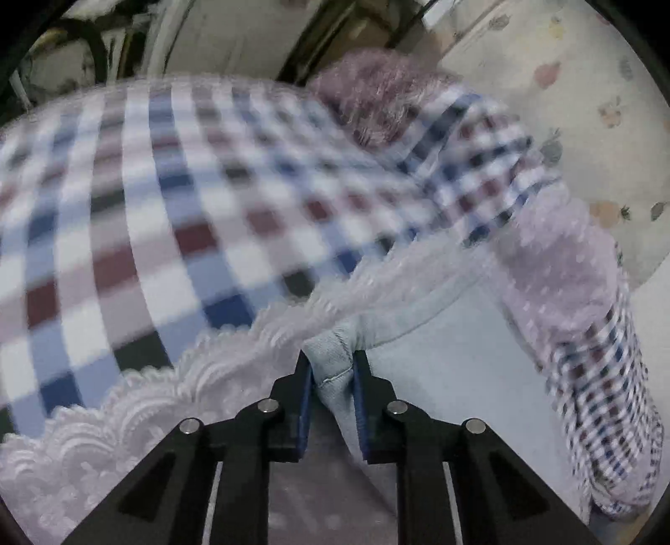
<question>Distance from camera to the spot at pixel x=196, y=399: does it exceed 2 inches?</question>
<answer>Yes</answer>
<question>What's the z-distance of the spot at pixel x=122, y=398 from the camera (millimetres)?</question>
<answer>Maybe 78 millimetres.</answer>
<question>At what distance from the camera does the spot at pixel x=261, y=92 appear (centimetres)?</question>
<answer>The spot at pixel x=261, y=92 sits about 25.7 centimetres away.</answer>
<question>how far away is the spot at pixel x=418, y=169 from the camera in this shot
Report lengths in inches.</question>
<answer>13.2 inches or so.</answer>
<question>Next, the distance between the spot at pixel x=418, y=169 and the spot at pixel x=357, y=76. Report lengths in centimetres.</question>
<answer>Close to 19.3 centimetres.</answer>
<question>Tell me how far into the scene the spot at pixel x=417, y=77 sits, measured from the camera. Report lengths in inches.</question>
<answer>Close to 11.7 inches.</answer>
